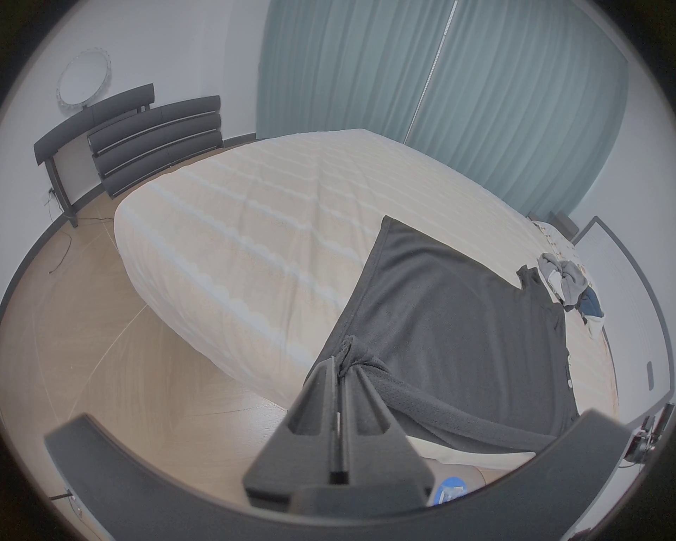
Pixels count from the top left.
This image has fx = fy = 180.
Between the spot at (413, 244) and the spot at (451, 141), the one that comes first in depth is the spot at (413, 244).
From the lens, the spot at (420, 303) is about 233mm away.
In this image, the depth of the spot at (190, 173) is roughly 318mm.
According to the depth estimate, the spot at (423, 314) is 222mm from the camera.
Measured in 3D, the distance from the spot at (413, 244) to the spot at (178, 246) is 370mm.
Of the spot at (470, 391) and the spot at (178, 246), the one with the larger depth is the spot at (178, 246).
